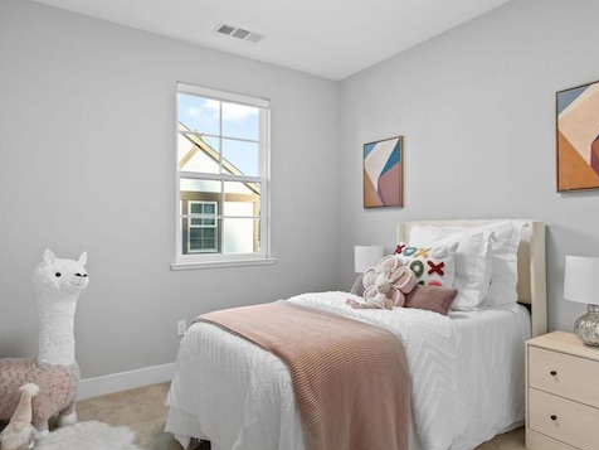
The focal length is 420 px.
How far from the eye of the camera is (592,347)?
208 cm

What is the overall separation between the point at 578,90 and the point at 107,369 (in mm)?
3550

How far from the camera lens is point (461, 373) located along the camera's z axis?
2.04m

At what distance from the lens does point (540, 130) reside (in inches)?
103

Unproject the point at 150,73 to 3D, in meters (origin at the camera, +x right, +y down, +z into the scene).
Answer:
(-1.14, -1.15, 3.21)

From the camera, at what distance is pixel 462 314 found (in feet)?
7.58

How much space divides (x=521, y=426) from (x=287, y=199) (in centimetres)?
251

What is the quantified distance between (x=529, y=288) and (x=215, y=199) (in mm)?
2470

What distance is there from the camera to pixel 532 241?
249 centimetres

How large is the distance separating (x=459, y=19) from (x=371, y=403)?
8.93 ft

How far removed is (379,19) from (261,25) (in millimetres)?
866

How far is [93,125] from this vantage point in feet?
9.78

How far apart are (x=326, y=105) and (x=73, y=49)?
7.38 ft

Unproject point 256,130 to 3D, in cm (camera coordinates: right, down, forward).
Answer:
(-40, -87, 387)

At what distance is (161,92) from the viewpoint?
326 cm

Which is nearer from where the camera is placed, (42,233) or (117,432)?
(117,432)

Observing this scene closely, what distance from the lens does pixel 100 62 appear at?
9.87ft

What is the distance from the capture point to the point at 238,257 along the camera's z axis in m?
3.69

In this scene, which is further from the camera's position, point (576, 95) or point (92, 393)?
point (92, 393)

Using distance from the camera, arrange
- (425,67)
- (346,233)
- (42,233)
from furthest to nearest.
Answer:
(346,233) > (425,67) > (42,233)

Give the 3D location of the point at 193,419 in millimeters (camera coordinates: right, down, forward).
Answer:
(-532, 970, 2086)

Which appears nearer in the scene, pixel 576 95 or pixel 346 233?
pixel 576 95

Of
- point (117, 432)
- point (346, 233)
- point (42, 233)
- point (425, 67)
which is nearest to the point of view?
point (117, 432)
